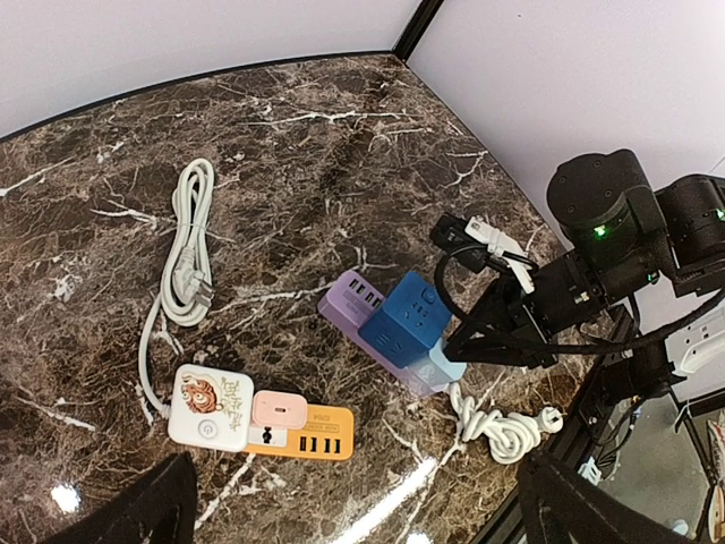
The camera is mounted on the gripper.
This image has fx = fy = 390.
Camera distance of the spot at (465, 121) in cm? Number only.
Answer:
77
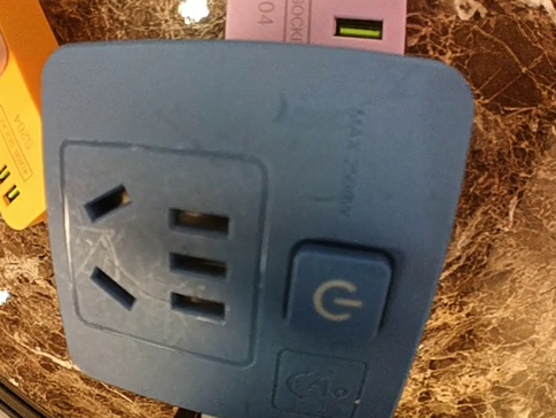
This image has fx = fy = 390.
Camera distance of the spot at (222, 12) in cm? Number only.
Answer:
13
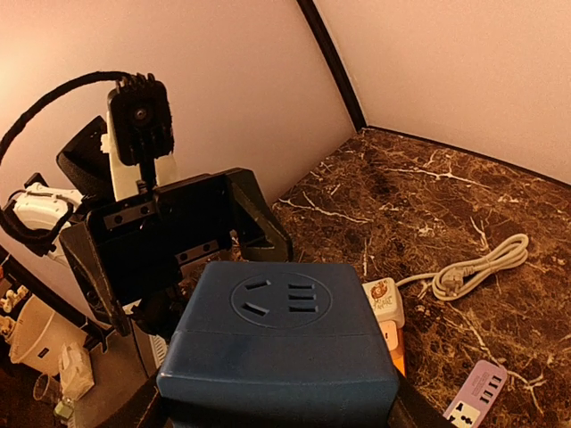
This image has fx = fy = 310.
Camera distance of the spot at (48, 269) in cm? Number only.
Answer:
62
